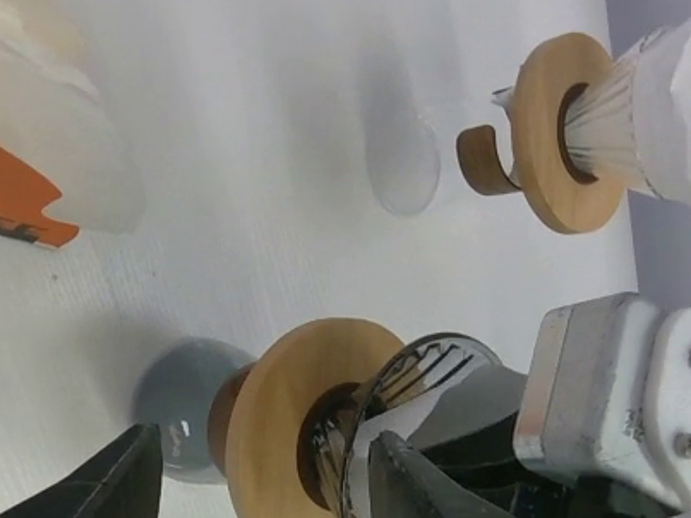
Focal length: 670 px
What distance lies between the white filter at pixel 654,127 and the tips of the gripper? From the fingertips, the distance to the white filter at pixel 654,127 comes to 12.1in.
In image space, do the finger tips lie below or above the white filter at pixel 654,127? The finger tips appear below the white filter at pixel 654,127 in the picture.
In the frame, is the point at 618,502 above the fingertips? No.
